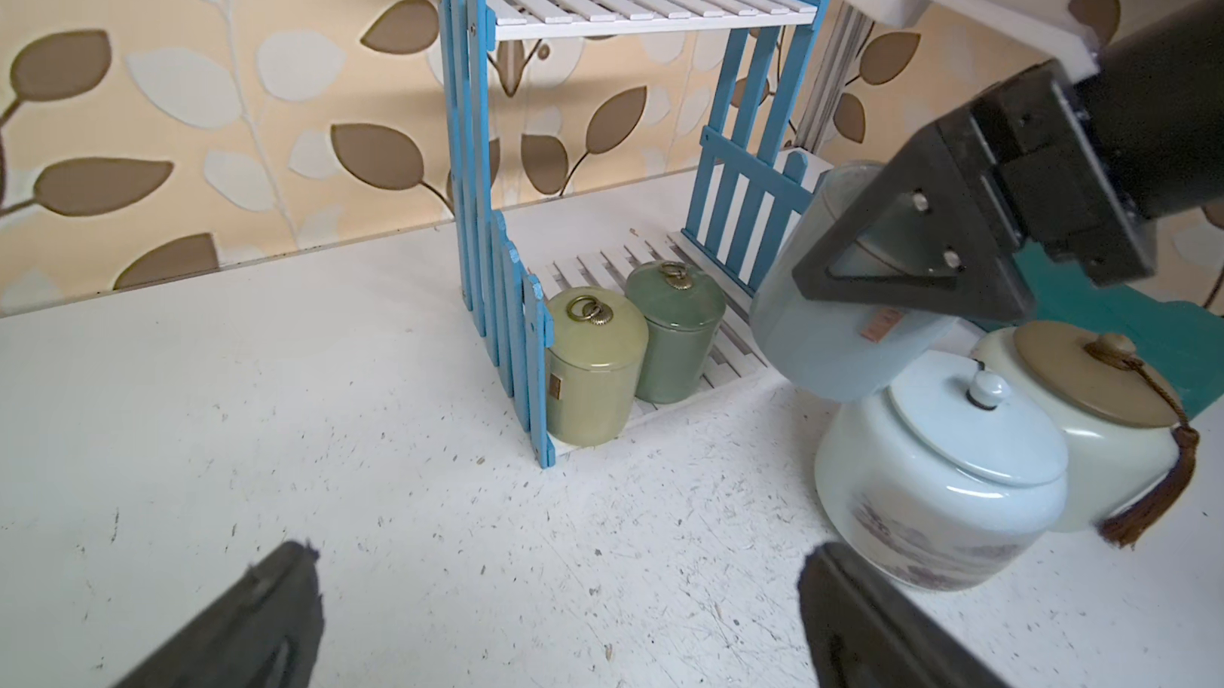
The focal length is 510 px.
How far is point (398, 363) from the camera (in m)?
0.458
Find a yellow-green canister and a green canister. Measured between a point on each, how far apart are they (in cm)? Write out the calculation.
Yellow-green canister: pixel (596, 371), depth: about 33.7 cm
Green canister: pixel (673, 331), depth: about 37.5 cm
Offset across the image: about 6.3 cm
Depth offset = 37.5 - 33.7 = 3.8 cm
Distance = sqrt(offset across the image^2 + depth offset^2) = sqrt(6.3^2 + 3.8^2) = 7.4 cm
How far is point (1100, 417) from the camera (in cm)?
34.3
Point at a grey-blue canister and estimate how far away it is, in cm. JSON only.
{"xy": [838, 347], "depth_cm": 24.3}
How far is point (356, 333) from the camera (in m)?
0.484
